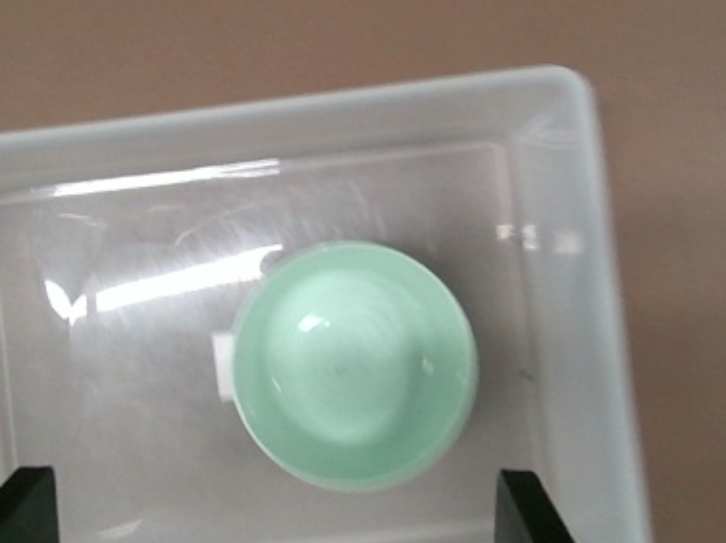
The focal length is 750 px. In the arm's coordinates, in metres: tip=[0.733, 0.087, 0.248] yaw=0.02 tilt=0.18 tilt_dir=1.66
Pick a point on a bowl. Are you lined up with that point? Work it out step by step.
Bowl: pixel (353, 351)
Spot straight below the gripper: (312, 386)
Offset right in the picture ≈ 0.022 m
Offset up in the picture ≈ 0.019 m
Picture right, in the arm's axes = (cos(yaw), sin(yaw)) = (cos(0.02), sin(0.02)) = (1.000, 0.020)
Picture up, in the arm's axes = (-sin(yaw), cos(yaw)) = (-0.020, 1.000)
Move = offset right × picture right + offset up × picture up = 0.022 × (1.000, 0.020) + 0.019 × (-0.020, 1.000) = (0.022, 0.019) m
New position = tip + move = (0.733, 0.087) + (0.022, 0.019) = (0.755, 0.106) m
Length of the move = √(0.022² + 0.019²) = 0.029 m
Lined up (within 0.02 m)? 0.029 ≥ 0.02, so no
